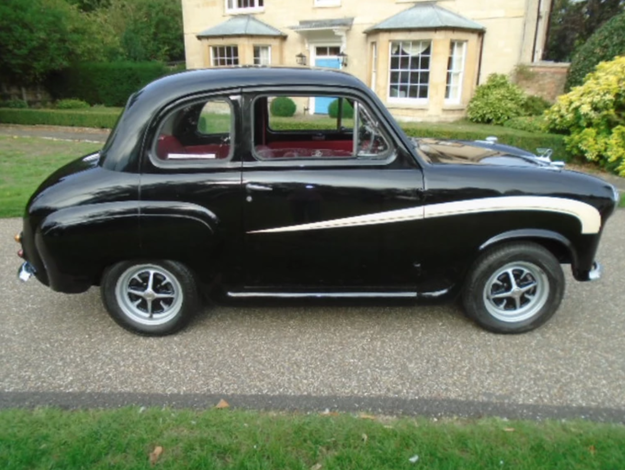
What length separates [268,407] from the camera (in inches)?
106

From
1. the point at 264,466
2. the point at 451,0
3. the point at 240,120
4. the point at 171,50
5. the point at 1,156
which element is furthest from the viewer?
the point at 171,50

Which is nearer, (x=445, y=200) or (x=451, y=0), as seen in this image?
(x=445, y=200)

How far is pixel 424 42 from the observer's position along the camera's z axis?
50.9 ft

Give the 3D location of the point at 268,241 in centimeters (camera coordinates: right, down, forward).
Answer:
(-31, 5, 320)

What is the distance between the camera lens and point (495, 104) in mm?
14797

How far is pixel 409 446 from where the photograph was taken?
2334 mm

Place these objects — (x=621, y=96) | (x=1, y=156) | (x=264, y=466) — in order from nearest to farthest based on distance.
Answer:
(x=264, y=466) → (x=621, y=96) → (x=1, y=156)

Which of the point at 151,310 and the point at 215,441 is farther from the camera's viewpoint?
the point at 151,310

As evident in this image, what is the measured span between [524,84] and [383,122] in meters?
14.9

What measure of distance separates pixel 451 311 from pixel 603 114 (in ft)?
25.2

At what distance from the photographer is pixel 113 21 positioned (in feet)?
108

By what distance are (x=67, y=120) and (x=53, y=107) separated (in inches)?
158

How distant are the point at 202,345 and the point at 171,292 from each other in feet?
1.54

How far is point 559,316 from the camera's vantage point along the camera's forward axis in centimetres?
374

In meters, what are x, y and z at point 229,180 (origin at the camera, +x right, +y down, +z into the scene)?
(-0.57, -0.38, 3.09)

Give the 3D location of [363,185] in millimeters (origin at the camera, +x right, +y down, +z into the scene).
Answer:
(353, -346, 3105)

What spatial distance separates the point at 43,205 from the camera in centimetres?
312

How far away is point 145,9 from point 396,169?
38753 millimetres

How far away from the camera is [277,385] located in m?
2.90

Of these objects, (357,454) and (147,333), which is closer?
(357,454)

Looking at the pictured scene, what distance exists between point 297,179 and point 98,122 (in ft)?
52.9

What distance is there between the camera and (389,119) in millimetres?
3139
